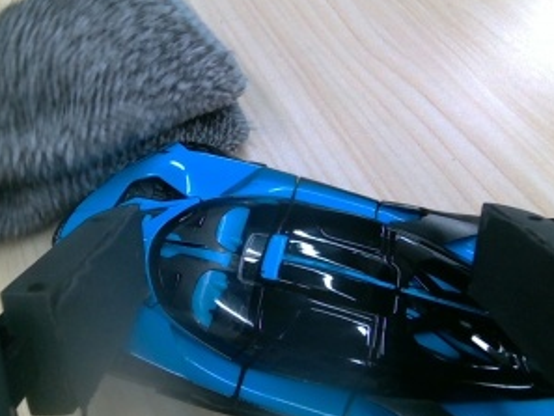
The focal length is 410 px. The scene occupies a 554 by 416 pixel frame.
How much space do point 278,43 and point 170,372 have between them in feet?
0.490

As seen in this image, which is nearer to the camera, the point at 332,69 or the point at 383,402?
the point at 383,402

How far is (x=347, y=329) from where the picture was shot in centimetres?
8.9

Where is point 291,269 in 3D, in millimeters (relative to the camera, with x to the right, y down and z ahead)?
(3, 14, 92)

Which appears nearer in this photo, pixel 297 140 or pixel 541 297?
pixel 541 297

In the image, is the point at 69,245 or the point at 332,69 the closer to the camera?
the point at 69,245

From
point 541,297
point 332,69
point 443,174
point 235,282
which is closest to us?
point 541,297

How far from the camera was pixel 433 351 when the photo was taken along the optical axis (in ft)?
0.299

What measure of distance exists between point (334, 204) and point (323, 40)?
0.354 feet

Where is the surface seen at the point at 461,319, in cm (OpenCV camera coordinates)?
(4.3, 2.6, 9.4)

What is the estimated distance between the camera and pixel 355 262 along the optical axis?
95mm

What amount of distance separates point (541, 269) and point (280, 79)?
131 millimetres

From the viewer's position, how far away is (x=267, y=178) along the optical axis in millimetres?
118

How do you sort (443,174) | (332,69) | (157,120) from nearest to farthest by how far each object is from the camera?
(157,120), (443,174), (332,69)

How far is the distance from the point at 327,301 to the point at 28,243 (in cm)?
9.8

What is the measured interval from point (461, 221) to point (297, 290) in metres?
0.053

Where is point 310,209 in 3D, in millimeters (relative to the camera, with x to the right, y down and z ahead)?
(9, 0, 112)

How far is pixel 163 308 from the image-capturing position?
98mm

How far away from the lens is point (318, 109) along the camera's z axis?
167 mm

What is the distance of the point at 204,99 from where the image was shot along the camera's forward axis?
125 millimetres

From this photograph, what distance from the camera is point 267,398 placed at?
0.293ft

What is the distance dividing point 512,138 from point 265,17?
0.406 feet

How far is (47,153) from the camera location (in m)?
0.115
